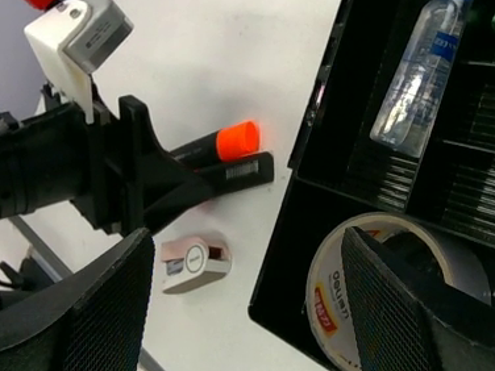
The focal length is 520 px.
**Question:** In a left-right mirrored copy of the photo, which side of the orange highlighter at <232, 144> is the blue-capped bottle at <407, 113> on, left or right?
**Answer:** left

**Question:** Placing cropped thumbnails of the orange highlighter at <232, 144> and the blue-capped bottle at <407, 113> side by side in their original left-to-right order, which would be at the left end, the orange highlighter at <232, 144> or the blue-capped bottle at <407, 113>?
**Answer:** the orange highlighter

